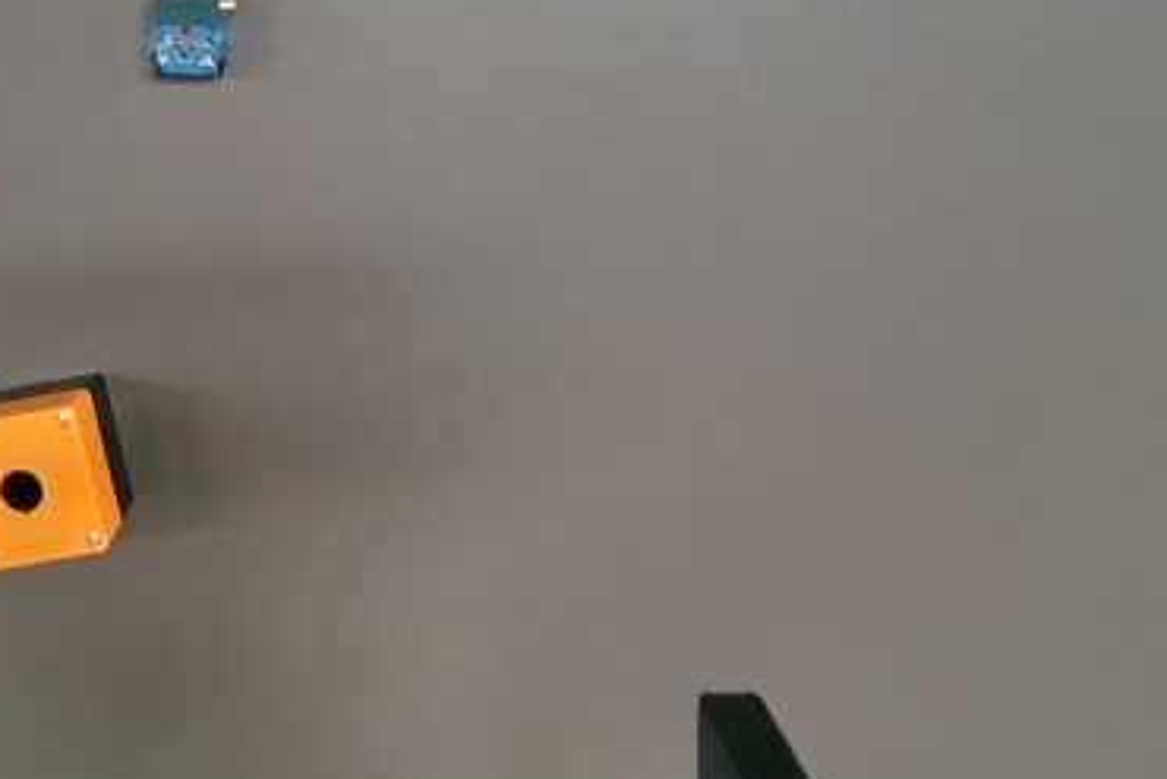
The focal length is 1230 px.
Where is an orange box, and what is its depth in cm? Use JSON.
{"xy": [29, 455], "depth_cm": 60.4}
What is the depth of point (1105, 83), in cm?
63.3
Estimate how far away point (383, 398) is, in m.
0.67
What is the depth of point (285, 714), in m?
0.70
